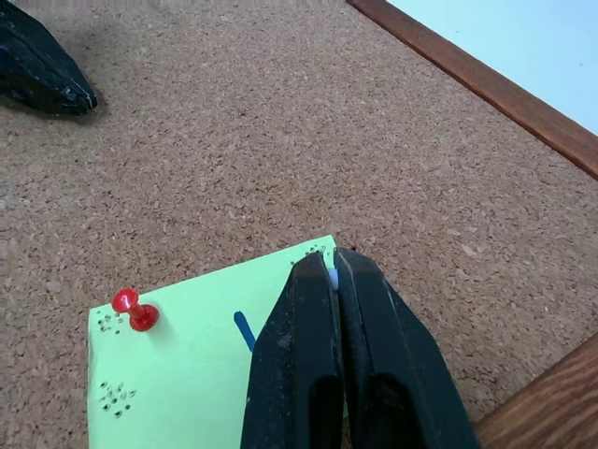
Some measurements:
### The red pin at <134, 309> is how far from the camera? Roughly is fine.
About 0.10 meters.

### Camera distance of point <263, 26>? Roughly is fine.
About 0.20 meters.

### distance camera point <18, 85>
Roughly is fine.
About 0.15 meters.

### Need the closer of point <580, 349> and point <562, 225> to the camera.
Point <580, 349>.

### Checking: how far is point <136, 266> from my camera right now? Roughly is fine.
About 0.11 meters.

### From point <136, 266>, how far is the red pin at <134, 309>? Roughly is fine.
About 0.02 meters.

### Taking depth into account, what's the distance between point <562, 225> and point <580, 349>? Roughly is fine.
About 0.04 meters.

